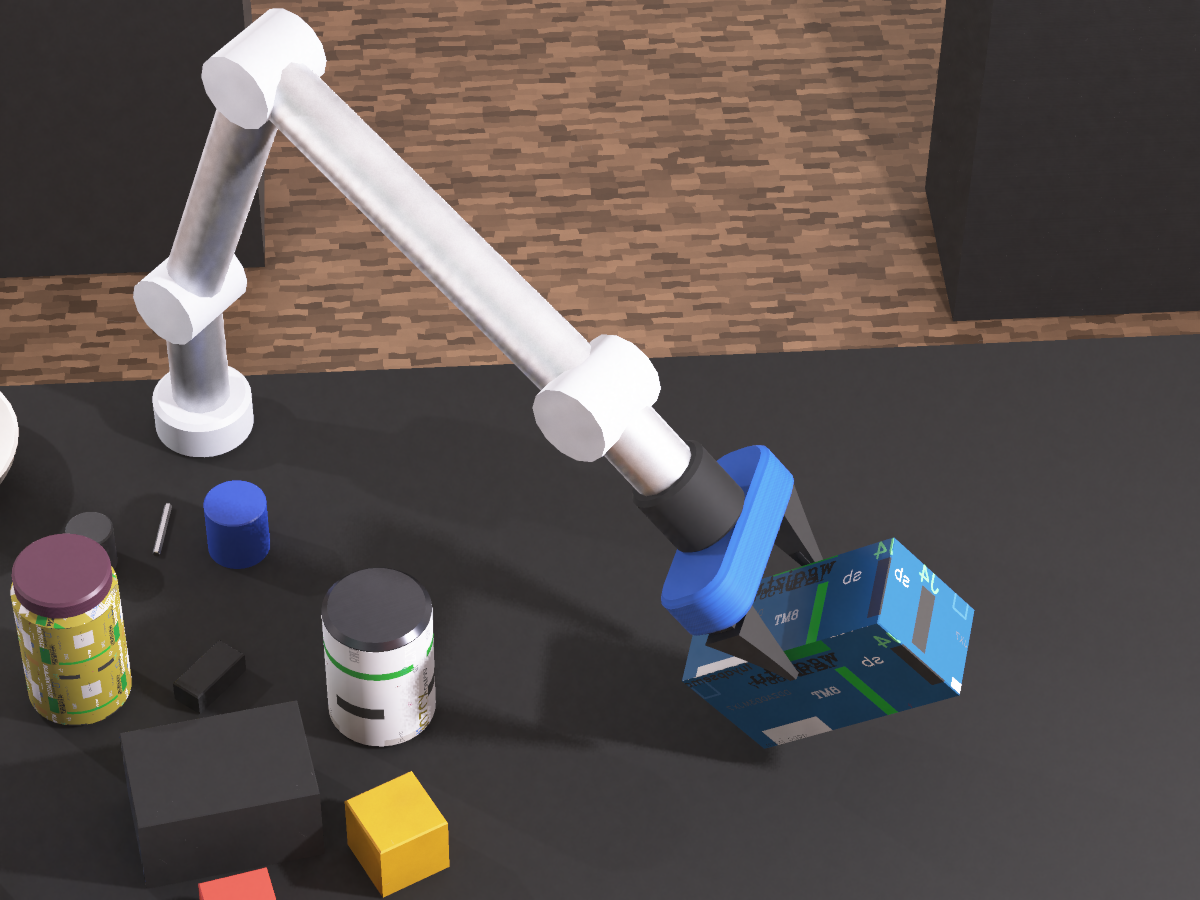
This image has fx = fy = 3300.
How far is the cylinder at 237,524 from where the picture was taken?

Roughly 2.33 metres.

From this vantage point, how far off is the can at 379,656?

Around 2.18 metres.

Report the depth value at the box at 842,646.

2.11 metres, roughly.

